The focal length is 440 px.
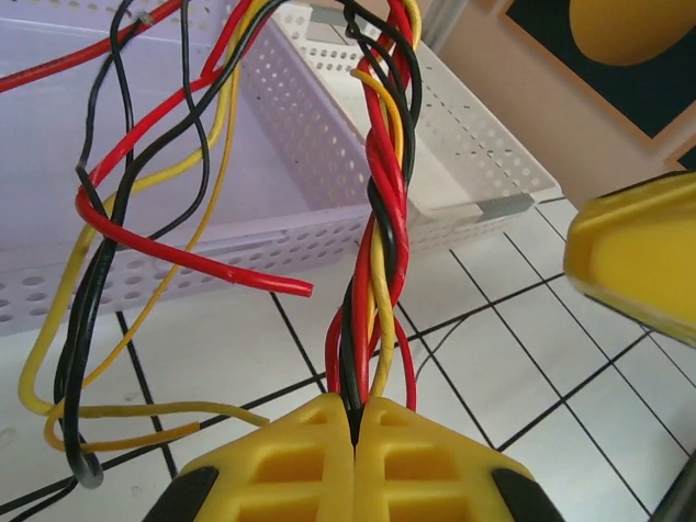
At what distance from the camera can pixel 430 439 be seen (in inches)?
2.86

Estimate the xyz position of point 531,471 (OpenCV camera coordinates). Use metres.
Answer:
(0.133, 0.152, 0.311)

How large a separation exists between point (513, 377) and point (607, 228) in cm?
27.1

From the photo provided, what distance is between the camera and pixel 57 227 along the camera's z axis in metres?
0.28

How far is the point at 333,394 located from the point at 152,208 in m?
0.27

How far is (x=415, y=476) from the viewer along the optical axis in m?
0.07

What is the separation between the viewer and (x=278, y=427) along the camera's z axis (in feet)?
0.25

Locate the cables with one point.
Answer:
[383,206]

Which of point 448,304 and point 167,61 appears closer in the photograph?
point 448,304

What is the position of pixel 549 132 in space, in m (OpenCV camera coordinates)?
(0.317, -0.203, 0.683)

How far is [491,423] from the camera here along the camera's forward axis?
322 mm

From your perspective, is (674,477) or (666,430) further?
(666,430)

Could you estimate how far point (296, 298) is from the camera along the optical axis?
1.047ft

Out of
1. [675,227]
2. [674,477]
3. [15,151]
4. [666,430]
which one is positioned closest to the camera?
[675,227]

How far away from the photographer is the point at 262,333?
0.954 ft

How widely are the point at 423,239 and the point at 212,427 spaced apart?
0.21 metres

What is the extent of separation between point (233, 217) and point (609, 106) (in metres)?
0.57

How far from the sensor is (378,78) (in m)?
0.10
